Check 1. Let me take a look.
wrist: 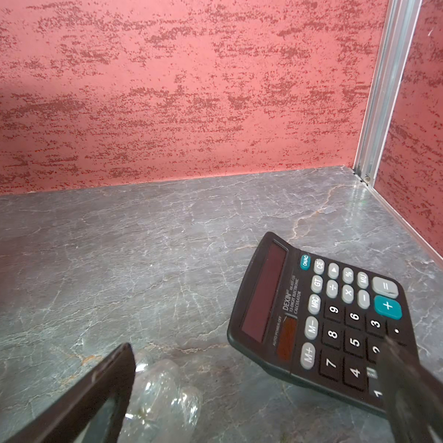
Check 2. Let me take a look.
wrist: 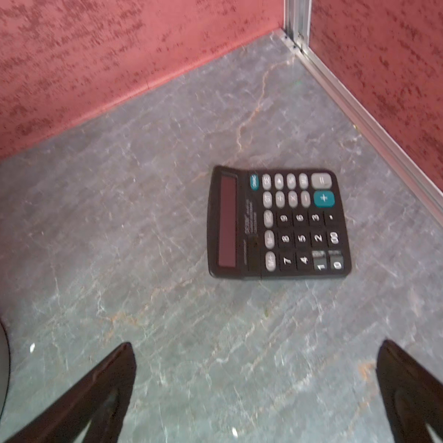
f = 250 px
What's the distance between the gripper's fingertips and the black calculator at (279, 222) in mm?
178
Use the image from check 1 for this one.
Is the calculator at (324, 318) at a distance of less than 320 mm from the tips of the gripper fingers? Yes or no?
yes
